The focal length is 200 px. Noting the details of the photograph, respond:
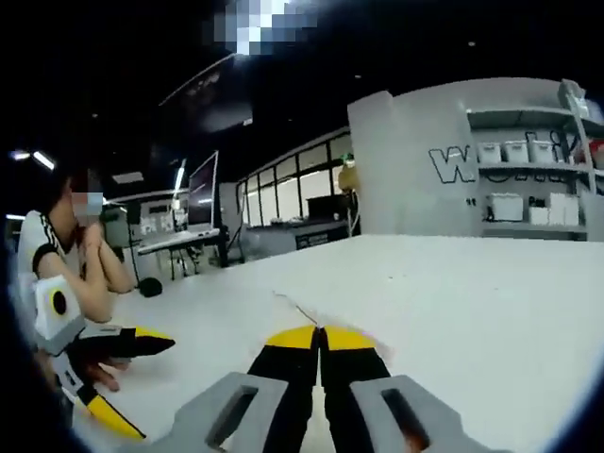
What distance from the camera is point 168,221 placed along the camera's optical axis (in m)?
4.434

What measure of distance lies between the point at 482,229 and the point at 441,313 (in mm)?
2394

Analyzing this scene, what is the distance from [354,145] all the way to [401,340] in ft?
9.904

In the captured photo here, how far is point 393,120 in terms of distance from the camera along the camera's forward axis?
7.616 feet

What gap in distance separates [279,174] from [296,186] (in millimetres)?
709

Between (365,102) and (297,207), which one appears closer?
(365,102)

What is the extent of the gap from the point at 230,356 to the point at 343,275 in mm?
334

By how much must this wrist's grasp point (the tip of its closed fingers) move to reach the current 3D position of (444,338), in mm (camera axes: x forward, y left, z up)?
(49, -146, -69)

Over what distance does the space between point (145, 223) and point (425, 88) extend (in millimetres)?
6738

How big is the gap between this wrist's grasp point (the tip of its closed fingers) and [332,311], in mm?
186

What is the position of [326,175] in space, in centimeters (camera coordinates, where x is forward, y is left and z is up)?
(411.6, -27.6, 126.6)

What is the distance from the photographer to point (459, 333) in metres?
0.174

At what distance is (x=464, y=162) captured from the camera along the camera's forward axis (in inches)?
70.80

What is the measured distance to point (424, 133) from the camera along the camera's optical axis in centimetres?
208.9

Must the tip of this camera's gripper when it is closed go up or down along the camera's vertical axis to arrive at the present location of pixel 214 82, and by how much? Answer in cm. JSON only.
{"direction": "up", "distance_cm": 58.8}

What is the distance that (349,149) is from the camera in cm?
363.1

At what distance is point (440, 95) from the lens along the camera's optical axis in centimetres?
177.4

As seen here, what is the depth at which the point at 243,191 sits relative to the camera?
5466 millimetres

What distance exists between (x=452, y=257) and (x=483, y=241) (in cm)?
30.2

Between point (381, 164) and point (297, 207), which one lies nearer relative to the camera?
point (381, 164)

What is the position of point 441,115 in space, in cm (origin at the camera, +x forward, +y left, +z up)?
(185.9, -167.6, 155.8)

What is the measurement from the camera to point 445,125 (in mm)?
1852

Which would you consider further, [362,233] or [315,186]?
[315,186]

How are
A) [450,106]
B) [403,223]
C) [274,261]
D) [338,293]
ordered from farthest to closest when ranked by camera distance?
1. [450,106]
2. [403,223]
3. [274,261]
4. [338,293]

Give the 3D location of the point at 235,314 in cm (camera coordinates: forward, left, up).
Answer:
(30.6, 13.4, -13.9)

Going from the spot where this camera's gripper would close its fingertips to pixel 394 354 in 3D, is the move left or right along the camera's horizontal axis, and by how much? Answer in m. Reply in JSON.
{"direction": "right", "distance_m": 0.077}

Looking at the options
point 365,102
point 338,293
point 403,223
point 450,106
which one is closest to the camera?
point 338,293
